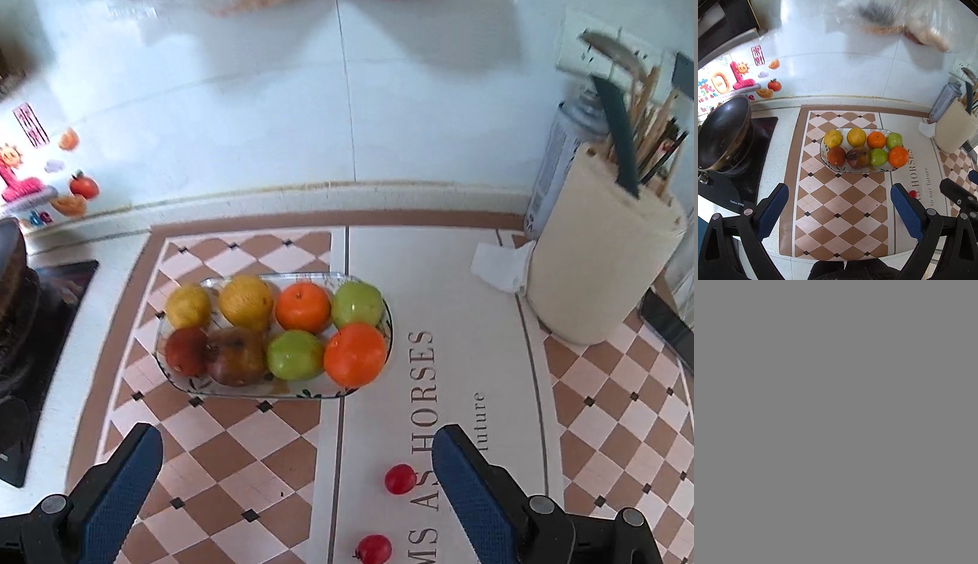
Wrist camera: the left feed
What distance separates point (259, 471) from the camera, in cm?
32.5 cm

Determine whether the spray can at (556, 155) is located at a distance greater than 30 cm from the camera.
yes

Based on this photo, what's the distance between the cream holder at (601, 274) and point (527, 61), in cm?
26.3 cm

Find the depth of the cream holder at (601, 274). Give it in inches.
12.5 in

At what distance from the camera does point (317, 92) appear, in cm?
40.7 cm

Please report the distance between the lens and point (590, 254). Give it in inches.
12.5 in

